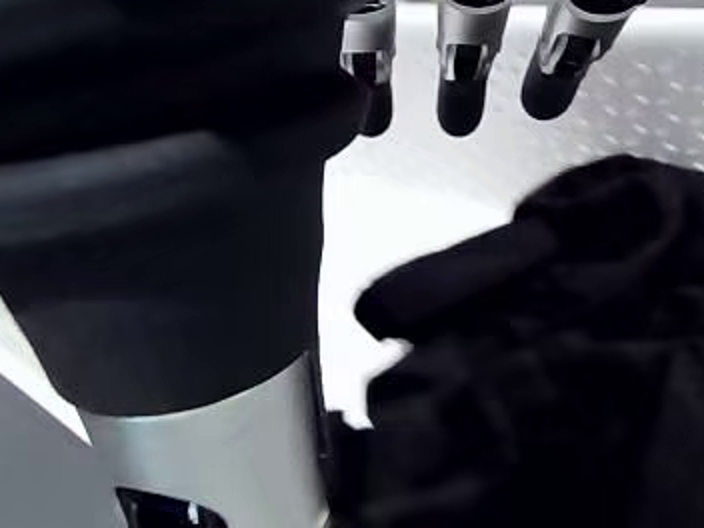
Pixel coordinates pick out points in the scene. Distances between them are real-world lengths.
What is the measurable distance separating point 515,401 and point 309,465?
0.528ft

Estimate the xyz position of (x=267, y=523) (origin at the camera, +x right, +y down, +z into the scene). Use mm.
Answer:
(-13, 40, 94)

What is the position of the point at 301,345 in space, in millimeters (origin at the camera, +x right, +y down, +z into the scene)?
(-7, 11, 83)

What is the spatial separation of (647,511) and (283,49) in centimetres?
17.5

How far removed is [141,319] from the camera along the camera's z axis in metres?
0.07

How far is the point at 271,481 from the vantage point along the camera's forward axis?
0.09m

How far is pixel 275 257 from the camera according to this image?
0.222ft

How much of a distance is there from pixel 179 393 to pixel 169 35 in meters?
0.04

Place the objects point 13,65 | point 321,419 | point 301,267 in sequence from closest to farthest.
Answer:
1. point 13,65
2. point 301,267
3. point 321,419

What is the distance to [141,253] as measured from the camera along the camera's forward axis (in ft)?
0.20

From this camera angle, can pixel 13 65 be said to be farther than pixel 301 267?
No

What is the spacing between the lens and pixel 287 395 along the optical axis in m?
0.09

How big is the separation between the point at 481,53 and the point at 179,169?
0.14 m

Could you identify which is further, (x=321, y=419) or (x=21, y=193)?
(x=321, y=419)

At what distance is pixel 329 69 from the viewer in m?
0.06

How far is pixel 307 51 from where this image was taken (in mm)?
59

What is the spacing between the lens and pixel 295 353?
0.274 feet

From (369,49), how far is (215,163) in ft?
0.41

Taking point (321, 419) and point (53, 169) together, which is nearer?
point (53, 169)

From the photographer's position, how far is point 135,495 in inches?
3.55

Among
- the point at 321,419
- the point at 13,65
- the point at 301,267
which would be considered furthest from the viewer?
the point at 321,419

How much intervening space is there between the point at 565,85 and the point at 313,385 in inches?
5.03

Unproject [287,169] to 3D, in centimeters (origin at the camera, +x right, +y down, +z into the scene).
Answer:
(-0.7, -1.0, 6.3)
